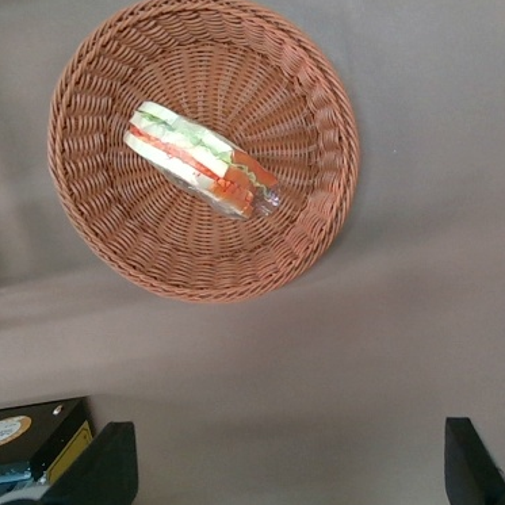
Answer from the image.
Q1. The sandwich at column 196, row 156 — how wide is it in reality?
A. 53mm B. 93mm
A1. A

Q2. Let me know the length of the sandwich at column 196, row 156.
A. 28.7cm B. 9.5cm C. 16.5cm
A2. C

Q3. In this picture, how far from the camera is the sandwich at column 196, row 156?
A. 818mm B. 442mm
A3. B

